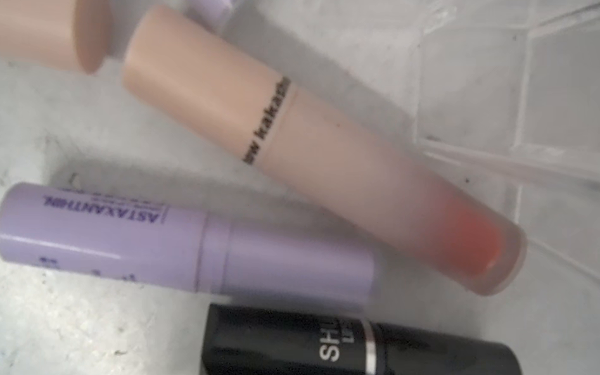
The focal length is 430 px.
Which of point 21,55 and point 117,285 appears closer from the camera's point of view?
point 21,55

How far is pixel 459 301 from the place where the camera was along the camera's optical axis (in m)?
0.112

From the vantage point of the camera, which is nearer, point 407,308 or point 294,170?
point 294,170

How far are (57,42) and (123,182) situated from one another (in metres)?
0.031

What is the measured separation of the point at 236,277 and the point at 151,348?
0.118 ft

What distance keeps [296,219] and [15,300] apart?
72 millimetres

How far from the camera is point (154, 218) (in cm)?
9.1

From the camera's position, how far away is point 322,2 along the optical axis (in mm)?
98

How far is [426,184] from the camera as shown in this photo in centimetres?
9.4

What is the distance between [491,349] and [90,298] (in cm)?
10.1

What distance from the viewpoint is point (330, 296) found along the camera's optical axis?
3.77 inches

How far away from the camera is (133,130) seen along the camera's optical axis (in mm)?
100

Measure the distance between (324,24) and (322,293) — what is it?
0.057 meters

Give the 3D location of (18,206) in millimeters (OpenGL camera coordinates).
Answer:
(-57, -4, -87)

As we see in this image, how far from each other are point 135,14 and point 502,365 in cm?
11.3

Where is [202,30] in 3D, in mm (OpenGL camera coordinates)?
(-19, 29, -87)

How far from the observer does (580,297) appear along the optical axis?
0.115 meters

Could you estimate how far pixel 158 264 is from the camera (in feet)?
0.294

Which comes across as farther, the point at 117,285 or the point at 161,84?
the point at 117,285

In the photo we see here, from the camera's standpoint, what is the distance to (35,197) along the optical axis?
3.46 inches

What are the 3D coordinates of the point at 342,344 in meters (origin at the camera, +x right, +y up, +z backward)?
(0.010, -0.033, -0.094)
